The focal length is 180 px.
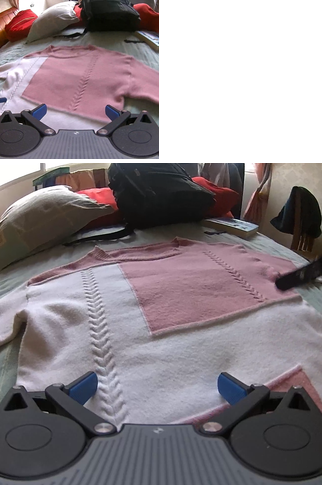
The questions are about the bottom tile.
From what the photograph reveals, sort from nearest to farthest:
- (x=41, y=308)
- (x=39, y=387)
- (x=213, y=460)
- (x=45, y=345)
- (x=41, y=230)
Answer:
(x=213, y=460) < (x=39, y=387) < (x=45, y=345) < (x=41, y=308) < (x=41, y=230)

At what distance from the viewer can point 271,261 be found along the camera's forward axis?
1.243ft

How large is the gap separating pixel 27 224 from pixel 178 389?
625 millimetres

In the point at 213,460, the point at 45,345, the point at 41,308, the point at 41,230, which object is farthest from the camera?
the point at 41,230

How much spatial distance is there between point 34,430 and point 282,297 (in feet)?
1.090

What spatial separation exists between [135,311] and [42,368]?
0.124 meters

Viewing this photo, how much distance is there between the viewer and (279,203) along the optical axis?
1.247 m

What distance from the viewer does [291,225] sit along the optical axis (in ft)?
2.912

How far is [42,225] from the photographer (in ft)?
1.383

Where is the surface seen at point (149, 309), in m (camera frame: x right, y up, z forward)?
(-0.013, 0.018, 0.221)

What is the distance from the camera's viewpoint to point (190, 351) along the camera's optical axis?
0.178 metres

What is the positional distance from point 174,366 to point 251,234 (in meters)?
0.729

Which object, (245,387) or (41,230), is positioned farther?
(41,230)

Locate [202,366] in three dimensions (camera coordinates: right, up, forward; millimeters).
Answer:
(38, -39, 165)

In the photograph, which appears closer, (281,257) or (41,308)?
(41,308)

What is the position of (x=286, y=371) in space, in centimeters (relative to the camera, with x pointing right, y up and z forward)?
(13.2, -4.9, 15.8)

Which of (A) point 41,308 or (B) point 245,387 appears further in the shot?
(A) point 41,308

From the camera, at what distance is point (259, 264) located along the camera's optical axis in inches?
13.47

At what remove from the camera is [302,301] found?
256 mm

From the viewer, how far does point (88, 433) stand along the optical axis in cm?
5.8

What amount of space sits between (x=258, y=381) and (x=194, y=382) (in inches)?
2.48

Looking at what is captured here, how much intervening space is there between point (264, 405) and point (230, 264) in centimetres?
30.3

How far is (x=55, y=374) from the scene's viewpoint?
0.490 feet
